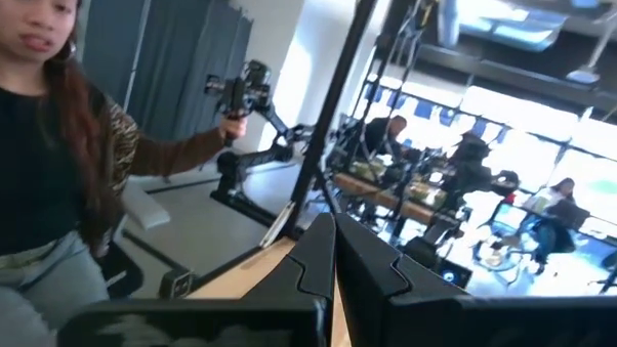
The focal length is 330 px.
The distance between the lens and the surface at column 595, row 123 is 13ft.
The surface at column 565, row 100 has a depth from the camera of 14ft.
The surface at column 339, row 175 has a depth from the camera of 7ft.
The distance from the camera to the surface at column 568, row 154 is 14ft.
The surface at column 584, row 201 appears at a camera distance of 13ft.
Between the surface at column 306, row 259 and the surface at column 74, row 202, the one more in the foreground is the surface at column 306, row 259.
